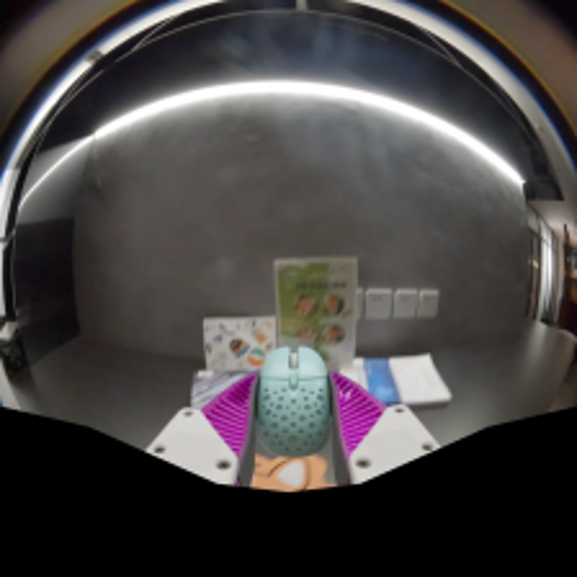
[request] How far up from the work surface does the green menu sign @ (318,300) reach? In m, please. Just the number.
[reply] 0.311
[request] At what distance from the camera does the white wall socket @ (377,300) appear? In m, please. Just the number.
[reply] 0.660
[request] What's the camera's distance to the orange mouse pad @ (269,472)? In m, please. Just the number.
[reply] 0.261
